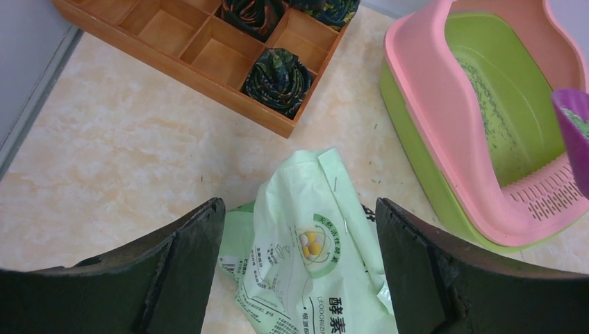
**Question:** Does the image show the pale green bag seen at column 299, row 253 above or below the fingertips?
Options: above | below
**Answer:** below

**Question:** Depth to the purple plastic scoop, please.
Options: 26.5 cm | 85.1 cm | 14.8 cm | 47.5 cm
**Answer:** 26.5 cm

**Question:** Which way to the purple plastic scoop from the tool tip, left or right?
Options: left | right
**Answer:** right

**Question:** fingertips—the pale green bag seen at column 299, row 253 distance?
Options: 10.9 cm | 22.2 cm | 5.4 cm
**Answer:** 10.9 cm

